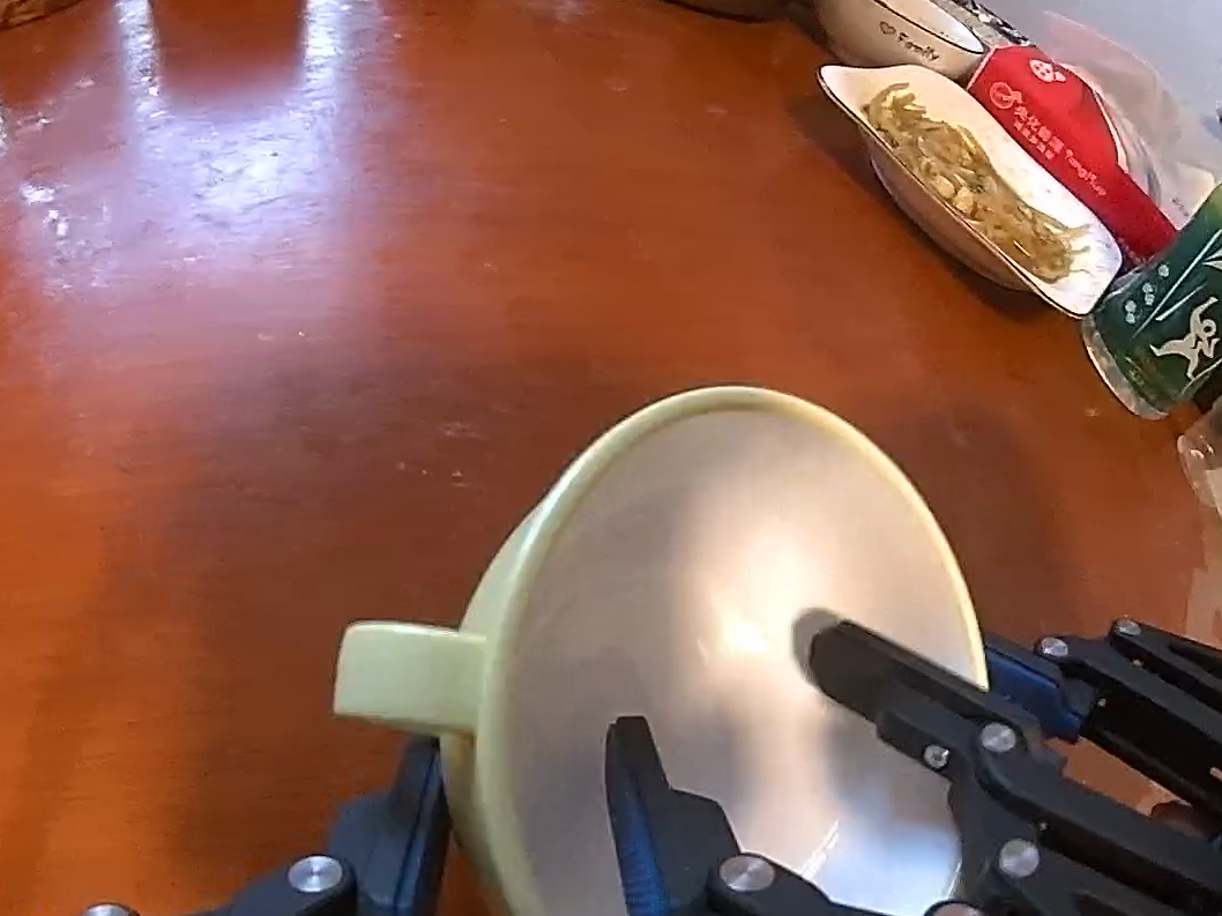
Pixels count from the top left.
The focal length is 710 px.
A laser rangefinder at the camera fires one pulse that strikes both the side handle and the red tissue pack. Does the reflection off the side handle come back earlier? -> yes
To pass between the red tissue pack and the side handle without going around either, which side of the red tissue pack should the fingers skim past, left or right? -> left
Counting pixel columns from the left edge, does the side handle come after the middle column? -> no
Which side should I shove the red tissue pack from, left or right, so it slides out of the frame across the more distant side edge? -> right
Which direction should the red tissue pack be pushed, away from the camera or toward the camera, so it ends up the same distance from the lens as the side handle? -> toward the camera
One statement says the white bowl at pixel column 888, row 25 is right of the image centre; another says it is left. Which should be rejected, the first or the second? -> the second
